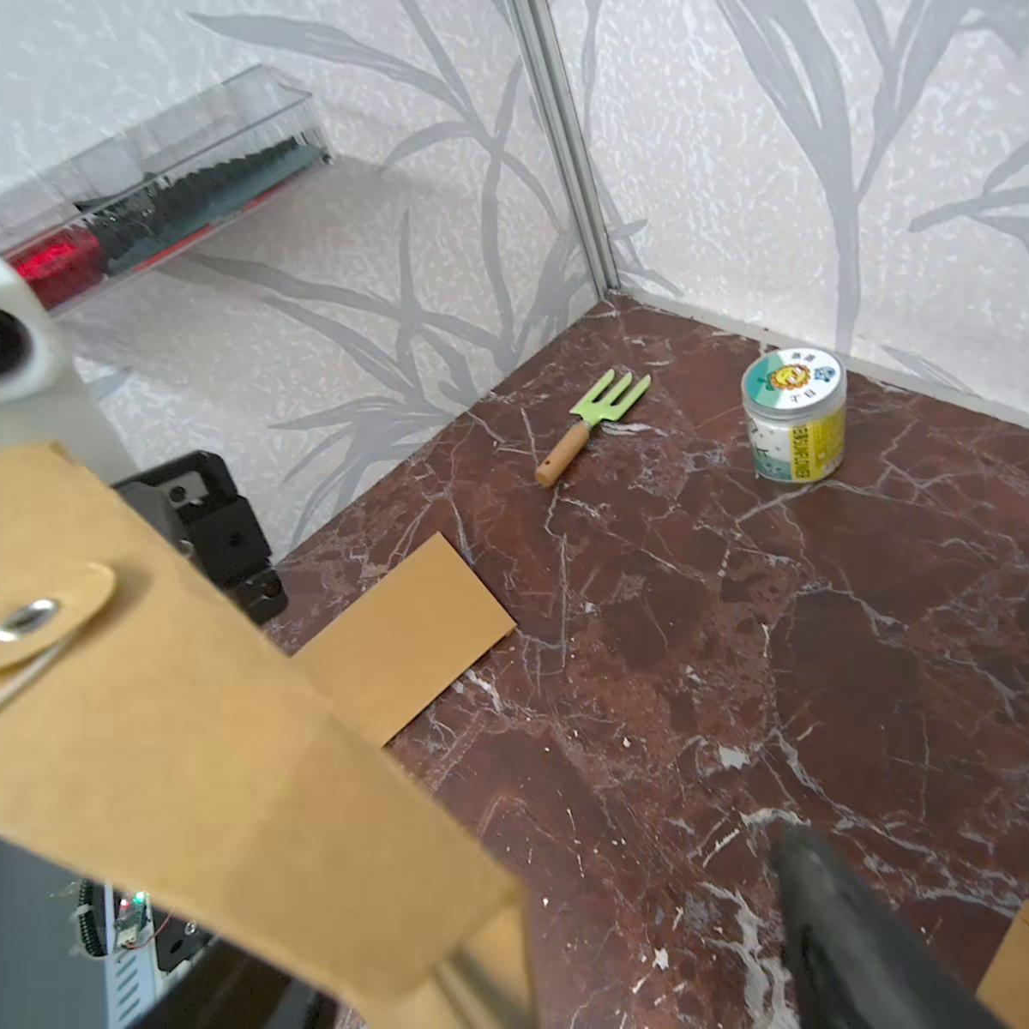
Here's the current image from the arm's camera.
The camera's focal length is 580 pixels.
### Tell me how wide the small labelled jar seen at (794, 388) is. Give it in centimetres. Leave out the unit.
8.0

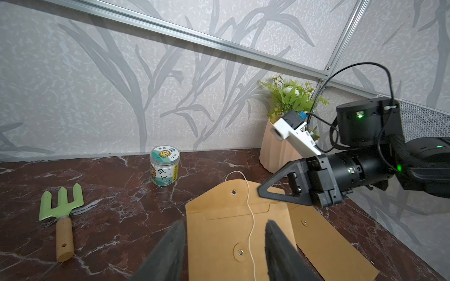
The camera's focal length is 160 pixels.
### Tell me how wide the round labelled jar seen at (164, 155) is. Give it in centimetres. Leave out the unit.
7.4

